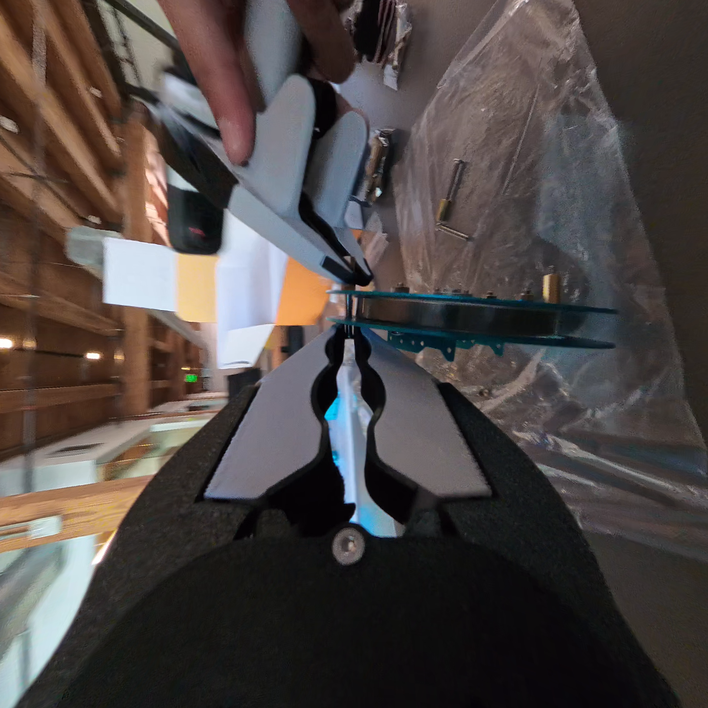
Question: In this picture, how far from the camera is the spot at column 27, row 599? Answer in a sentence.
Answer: I'd say 236.7 centimeters.

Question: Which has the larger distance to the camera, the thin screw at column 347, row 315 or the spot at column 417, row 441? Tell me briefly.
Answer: the thin screw at column 347, row 315

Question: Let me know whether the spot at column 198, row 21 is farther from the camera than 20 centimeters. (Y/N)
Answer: N.

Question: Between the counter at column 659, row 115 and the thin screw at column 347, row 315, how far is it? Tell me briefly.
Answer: ~14.5 centimeters

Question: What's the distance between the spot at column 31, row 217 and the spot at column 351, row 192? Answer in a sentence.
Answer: They're about 569.7 centimeters apart.

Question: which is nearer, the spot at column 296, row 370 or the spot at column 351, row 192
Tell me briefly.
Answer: Looks like the spot at column 296, row 370.

